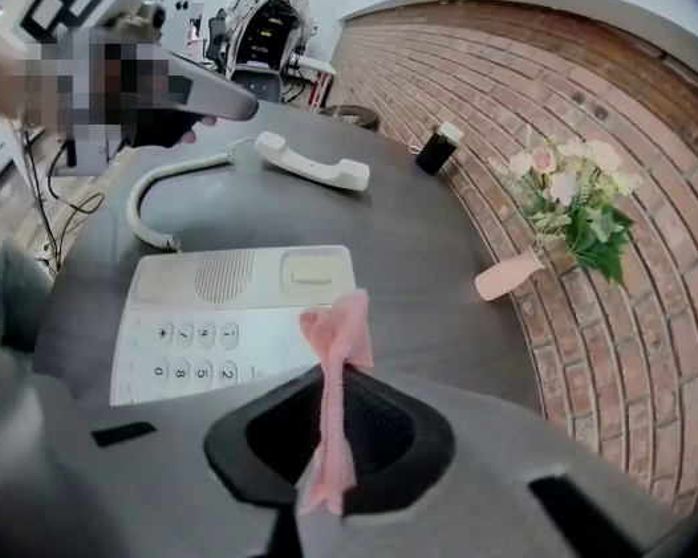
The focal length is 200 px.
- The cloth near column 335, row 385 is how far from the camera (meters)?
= 0.101
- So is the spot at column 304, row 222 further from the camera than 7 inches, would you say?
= Yes.
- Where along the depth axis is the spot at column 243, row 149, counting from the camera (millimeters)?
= 292
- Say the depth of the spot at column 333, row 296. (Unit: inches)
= 6.3
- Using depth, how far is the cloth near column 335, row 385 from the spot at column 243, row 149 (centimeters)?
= 39.6
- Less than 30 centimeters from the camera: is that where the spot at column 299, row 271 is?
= Yes.
